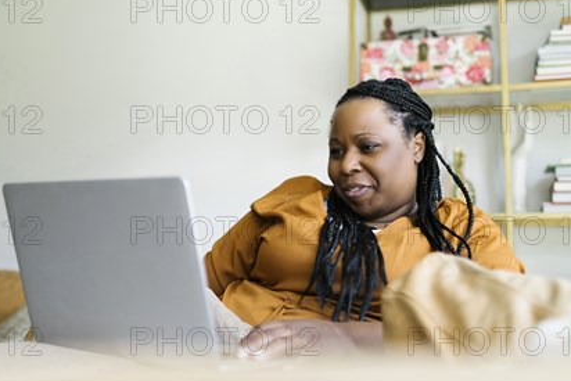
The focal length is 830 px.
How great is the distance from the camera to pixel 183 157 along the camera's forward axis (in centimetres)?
328

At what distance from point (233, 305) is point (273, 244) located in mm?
155

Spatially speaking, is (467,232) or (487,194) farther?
(487,194)

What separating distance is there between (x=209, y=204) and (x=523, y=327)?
265 centimetres

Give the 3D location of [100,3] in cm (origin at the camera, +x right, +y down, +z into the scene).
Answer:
(-78, -79, 345)

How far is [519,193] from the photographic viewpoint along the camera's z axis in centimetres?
272

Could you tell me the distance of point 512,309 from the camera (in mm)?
632

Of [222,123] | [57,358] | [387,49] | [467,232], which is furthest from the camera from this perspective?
[222,123]

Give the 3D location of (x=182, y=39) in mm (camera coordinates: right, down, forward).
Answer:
(-416, -609, 3323)

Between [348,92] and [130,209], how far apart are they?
2.88ft

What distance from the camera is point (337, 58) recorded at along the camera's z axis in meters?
3.11

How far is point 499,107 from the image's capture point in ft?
9.56

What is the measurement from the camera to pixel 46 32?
3.52m

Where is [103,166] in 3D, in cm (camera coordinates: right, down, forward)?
(-75, -10, 339)

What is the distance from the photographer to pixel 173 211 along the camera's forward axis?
3.86ft

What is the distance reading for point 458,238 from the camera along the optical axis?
1.74 metres

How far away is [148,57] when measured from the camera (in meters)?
3.36

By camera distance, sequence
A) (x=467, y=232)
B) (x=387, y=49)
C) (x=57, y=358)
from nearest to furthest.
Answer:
(x=57, y=358) < (x=467, y=232) < (x=387, y=49)

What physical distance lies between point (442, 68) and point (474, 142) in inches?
14.7

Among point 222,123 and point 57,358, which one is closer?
point 57,358

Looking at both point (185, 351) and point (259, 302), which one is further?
point (259, 302)

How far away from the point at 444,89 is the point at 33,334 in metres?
1.71

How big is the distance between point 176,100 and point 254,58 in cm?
36
